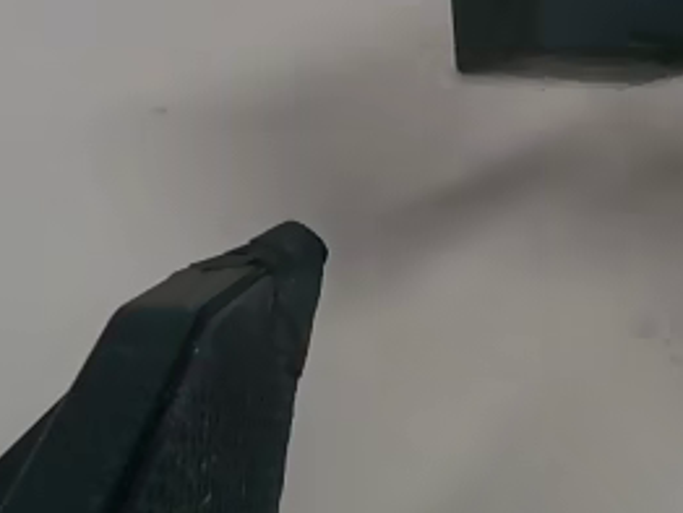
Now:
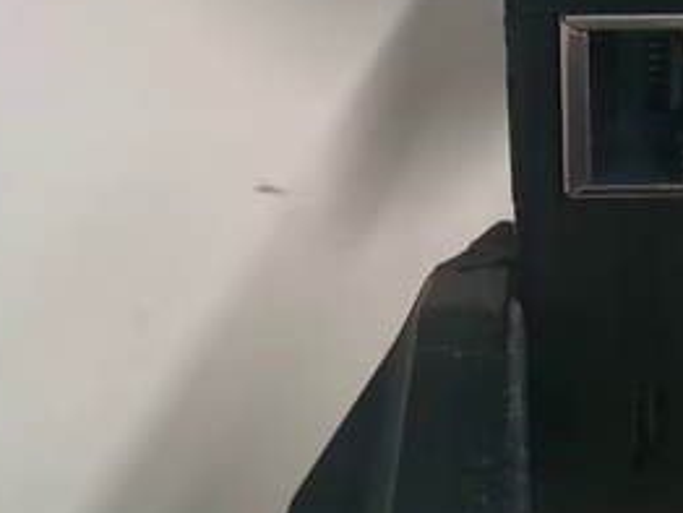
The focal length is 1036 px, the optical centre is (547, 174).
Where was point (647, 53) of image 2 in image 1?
moved
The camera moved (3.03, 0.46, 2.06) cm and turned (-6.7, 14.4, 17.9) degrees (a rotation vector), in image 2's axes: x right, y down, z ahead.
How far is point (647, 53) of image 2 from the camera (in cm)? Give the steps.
In image 1: it moved, so can't triangulate
Estimated depth ≈ 8.0 cm
